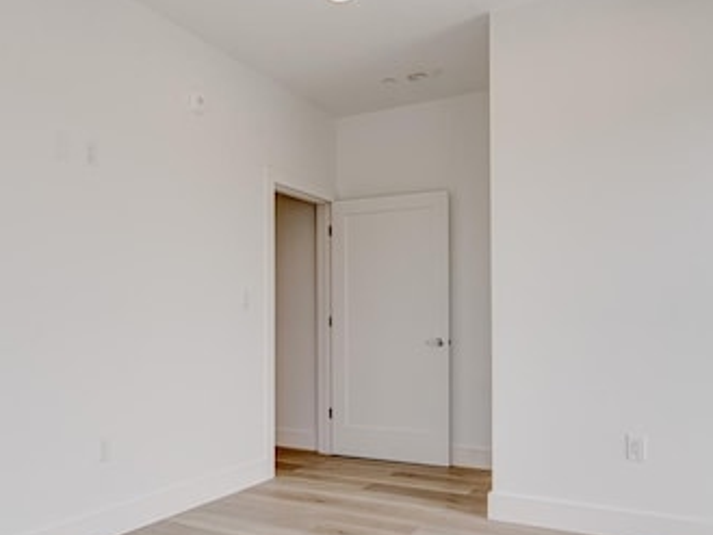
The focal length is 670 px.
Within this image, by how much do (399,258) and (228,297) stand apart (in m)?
1.67

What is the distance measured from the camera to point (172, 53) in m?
3.83

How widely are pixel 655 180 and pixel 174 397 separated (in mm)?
2746

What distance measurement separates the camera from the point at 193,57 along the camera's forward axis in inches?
158

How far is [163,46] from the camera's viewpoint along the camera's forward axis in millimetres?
3757

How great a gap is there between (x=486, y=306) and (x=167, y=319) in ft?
8.39

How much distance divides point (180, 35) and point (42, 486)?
263 cm

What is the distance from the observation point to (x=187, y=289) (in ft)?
12.7

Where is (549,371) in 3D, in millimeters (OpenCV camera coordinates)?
(994, 561, 3801)

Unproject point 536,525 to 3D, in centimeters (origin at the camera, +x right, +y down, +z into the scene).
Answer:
(92, 137, 372)

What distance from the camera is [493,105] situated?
4.01 meters

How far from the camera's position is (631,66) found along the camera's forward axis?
12.3 ft

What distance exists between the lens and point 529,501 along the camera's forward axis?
3758 mm

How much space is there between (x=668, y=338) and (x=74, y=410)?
2.90 meters

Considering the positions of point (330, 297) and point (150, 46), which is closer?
point (150, 46)

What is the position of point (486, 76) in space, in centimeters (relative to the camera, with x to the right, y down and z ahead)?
(87, -133, 503)

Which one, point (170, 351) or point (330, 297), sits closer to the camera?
point (170, 351)

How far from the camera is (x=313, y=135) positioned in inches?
215

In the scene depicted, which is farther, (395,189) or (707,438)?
(395,189)

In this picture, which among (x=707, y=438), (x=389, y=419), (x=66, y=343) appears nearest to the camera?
(x=66, y=343)

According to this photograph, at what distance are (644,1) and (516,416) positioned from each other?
87.3 inches

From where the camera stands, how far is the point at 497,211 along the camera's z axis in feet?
13.0

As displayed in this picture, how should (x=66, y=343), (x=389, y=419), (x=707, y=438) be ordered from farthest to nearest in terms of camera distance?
1. (x=389, y=419)
2. (x=707, y=438)
3. (x=66, y=343)
